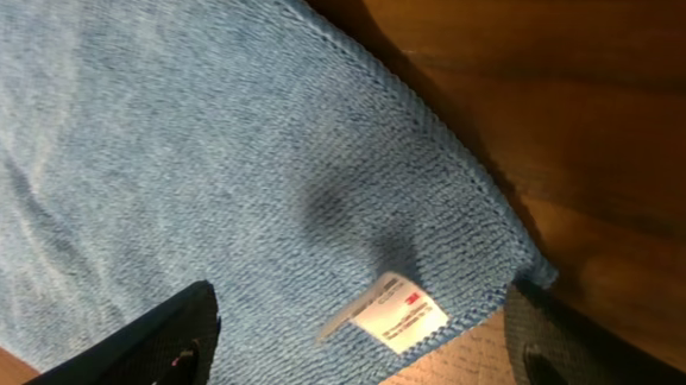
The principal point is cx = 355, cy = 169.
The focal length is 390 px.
[request] How is the tag positioned relative to the gripper's fingertips? Answer with x, y, z in centimetres, where the camera axes are x right, y down, z forward.
[reply] 1.2, 0.6, 1.7
